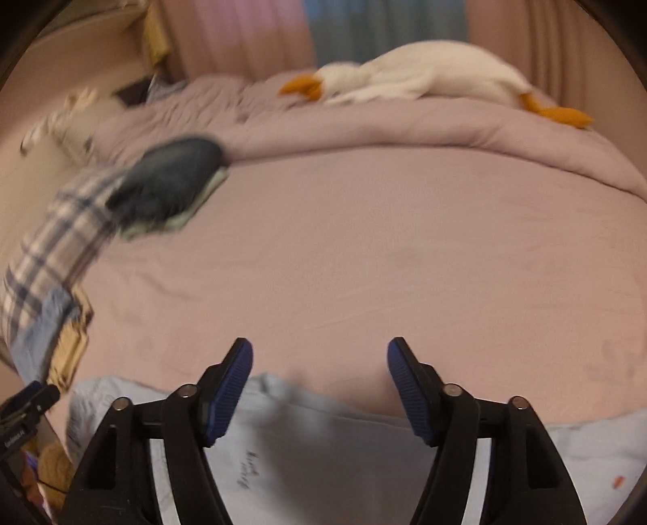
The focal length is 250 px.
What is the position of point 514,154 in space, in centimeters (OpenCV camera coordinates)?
(39.8, -25.5, 35.4)

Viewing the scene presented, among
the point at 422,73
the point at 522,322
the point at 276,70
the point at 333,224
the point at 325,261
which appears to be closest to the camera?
the point at 522,322

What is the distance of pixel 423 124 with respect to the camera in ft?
1.31

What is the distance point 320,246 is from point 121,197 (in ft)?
1.50

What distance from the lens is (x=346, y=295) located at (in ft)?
0.82

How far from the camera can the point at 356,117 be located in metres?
0.44

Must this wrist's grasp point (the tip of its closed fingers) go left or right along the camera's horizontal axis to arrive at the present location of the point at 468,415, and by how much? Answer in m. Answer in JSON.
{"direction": "right", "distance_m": 0.044}

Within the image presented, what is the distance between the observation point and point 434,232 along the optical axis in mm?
279

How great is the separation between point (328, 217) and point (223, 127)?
1.696 feet

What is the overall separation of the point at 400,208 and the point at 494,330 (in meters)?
0.20

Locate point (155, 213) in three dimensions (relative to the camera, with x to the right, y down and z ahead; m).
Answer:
(-0.322, -0.124, 0.392)

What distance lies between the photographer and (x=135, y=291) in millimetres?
335

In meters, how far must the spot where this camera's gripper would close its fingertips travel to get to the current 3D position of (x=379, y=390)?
0.09

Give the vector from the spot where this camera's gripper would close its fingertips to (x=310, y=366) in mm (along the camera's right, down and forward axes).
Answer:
(-11, 41, 79)

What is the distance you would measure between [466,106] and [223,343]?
642 millimetres

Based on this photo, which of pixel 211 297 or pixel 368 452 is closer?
pixel 368 452

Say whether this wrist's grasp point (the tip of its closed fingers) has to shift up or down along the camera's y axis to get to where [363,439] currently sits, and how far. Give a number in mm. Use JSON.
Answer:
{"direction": "down", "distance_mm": 85}

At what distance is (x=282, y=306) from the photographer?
10.11 inches

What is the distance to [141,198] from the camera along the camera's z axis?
1.264 ft

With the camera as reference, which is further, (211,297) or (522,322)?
(211,297)

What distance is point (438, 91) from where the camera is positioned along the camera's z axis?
45.2 cm

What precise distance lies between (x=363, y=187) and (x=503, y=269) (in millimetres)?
238

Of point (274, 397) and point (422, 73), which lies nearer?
point (274, 397)

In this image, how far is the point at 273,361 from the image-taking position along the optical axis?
218 mm

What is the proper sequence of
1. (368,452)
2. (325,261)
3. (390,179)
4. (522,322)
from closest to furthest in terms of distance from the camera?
(368,452) → (522,322) → (325,261) → (390,179)

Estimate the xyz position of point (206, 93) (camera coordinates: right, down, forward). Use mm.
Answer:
(-525, -839, 813)

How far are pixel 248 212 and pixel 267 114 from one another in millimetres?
413
